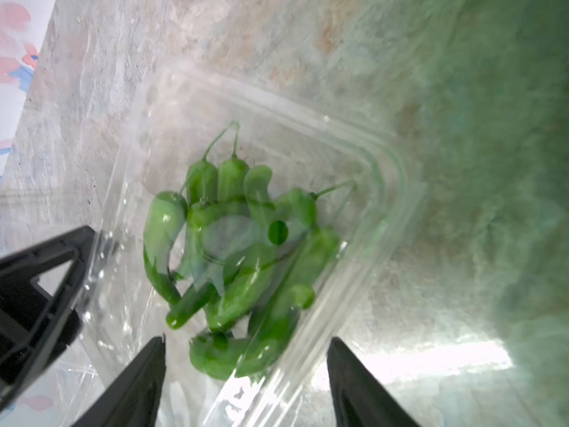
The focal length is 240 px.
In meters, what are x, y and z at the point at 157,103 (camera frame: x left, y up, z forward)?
(0.119, 0.096, 0.209)

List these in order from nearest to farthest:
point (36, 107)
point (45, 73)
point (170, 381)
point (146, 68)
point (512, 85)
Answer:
point (170, 381), point (512, 85), point (146, 68), point (45, 73), point (36, 107)

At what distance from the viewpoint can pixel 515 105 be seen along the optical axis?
11.6cm

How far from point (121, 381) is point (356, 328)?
130 millimetres

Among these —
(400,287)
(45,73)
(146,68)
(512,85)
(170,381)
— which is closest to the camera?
(170,381)

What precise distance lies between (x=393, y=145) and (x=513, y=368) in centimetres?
11.1

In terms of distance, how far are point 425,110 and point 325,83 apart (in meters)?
0.054

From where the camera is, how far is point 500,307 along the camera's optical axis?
4.91 inches

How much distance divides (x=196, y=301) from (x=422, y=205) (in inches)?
5.09

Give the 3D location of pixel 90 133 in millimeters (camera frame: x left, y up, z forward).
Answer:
(240, 92, 265)

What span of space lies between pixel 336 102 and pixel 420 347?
0.135 meters

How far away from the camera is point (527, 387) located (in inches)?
4.90

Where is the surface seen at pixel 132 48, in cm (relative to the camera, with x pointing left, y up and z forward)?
(14.9, 15.1, 21.6)

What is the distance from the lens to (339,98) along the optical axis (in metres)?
0.144

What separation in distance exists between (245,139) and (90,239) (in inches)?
4.76

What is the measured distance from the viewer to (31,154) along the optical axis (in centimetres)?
35.8

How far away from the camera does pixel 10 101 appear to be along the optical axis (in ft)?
1.158

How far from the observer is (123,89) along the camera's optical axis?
0.749 ft

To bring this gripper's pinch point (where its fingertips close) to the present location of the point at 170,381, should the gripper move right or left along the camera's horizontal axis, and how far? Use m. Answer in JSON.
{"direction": "left", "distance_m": 0.025}

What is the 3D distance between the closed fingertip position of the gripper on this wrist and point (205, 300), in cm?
4.7

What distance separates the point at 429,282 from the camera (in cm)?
13.5

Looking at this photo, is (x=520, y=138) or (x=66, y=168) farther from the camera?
(x=66, y=168)

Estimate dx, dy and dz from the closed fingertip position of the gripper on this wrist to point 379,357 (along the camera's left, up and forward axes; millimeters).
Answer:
(-67, -29, 56)

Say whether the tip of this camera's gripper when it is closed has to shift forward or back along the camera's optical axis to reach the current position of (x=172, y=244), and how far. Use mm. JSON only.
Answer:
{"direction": "forward", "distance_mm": 44}

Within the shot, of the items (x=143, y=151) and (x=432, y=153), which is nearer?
(x=432, y=153)

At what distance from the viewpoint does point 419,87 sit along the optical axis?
0.421 feet
